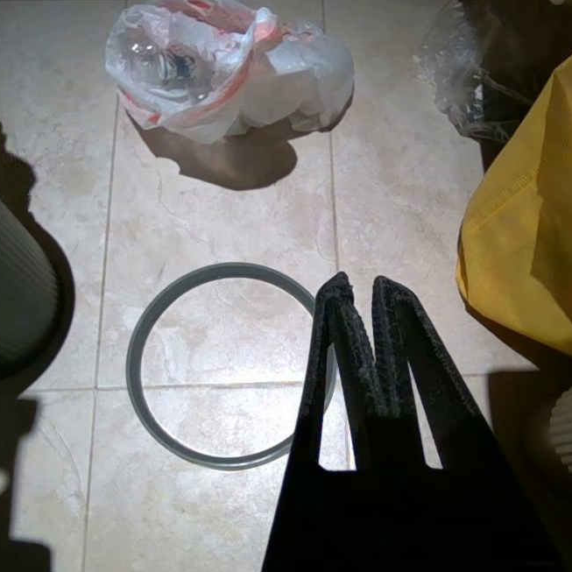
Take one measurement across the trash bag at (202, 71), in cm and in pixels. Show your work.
Actual span ≈ 38.3 cm
Opposite edges: (108, 71), (353, 71)
Span in pixels = 353 - 108 = 245 px
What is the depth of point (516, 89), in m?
0.962
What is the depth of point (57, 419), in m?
0.755
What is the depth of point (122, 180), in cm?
89.5
